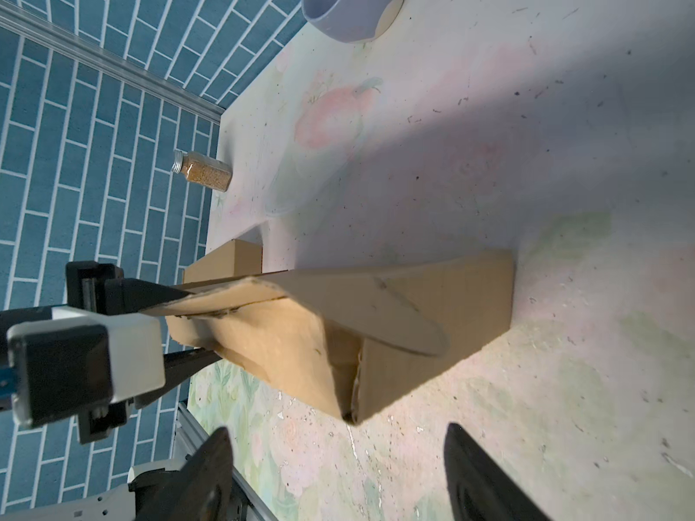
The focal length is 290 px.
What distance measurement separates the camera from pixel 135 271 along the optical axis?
68.2cm

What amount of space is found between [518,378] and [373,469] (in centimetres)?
16.5

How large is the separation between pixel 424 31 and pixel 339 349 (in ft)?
1.114

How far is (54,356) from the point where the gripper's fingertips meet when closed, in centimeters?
10.4

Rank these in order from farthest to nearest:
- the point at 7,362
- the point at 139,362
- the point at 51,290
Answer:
the point at 51,290
the point at 7,362
the point at 139,362

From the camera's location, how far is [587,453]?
0.179 m

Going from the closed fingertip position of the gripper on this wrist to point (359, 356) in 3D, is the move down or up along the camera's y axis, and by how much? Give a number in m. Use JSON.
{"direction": "up", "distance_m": 0.020}

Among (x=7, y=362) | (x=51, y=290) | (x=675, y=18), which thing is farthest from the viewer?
(x=51, y=290)

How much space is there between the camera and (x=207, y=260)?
558mm

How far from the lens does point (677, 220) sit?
0.560 ft

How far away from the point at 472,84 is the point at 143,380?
314mm

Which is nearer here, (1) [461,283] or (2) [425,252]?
(1) [461,283]

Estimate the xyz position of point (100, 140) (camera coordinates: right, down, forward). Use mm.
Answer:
(-560, -254, 648)

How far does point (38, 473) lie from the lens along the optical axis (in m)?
0.542

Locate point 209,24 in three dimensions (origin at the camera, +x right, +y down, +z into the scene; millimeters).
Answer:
(-265, -421, 567)

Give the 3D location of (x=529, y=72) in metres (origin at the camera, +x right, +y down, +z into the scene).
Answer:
(0.138, -0.134, 0.238)

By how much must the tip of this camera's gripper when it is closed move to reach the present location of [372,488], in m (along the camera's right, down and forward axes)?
(0.030, 0.154, 0.189)

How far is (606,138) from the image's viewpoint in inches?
7.81

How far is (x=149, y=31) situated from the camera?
59.0 centimetres

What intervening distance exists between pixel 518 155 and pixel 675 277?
0.380 feet

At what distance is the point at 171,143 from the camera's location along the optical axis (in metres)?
0.753

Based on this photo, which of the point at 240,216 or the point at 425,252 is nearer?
the point at 425,252

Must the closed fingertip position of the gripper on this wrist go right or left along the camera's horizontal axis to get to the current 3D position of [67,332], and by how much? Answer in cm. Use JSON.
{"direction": "left", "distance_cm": 10.1}

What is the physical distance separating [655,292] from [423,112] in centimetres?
22.5

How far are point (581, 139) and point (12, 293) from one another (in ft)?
2.896

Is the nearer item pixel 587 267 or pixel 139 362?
pixel 139 362

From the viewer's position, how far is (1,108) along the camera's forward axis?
1.784ft
